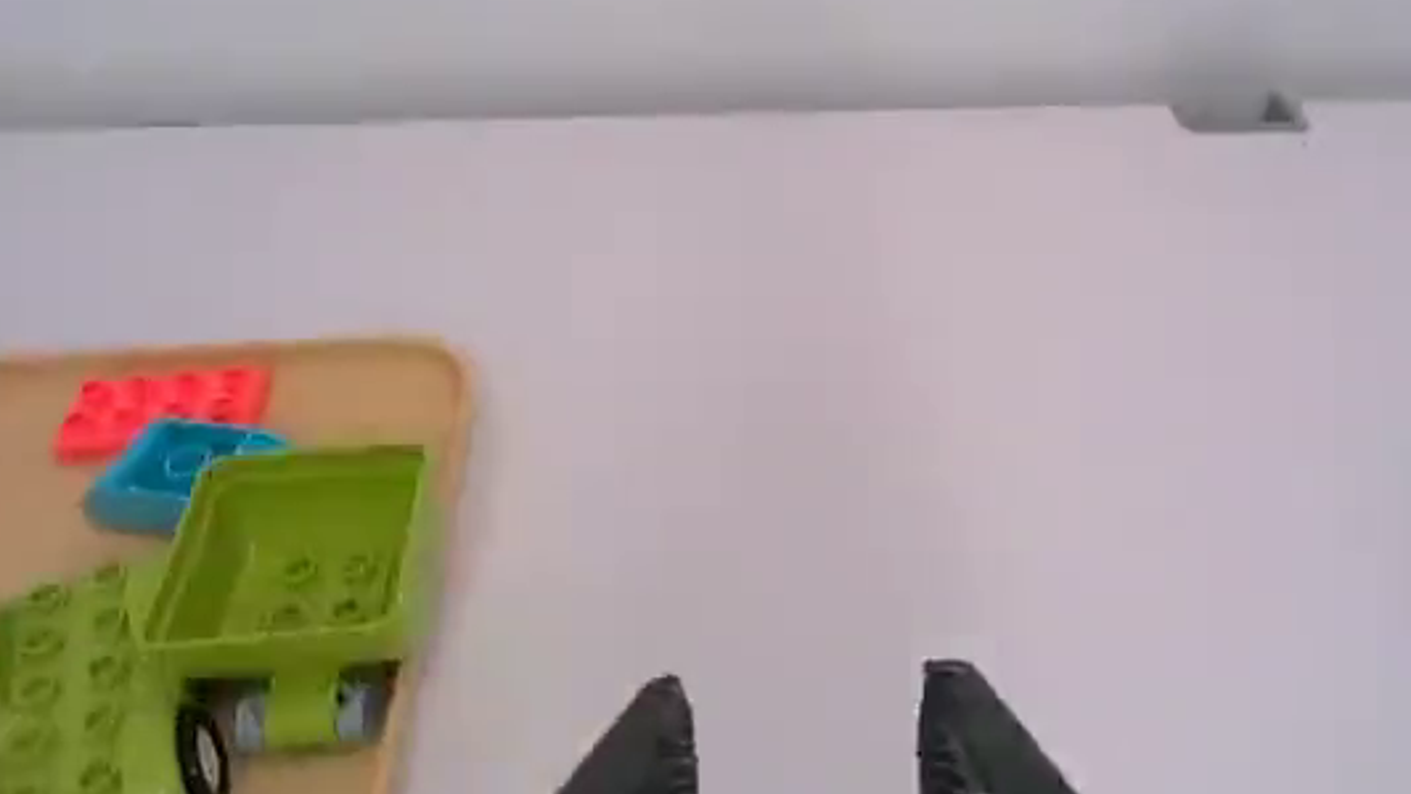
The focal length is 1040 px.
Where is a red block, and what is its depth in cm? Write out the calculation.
Location: (109, 411)
Endpoints: (61, 422), (264, 403)
Apparent size = sqrt((264 - 61)^2 + (422 - 403)^2) = 204 px
Real size ≈ 6.8 cm
Depth = focal length * real size / apparent size = 1040 * 6.8 / 204 = 34.7 cm
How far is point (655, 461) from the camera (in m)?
0.36
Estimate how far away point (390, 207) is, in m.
0.48
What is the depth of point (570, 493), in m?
0.35
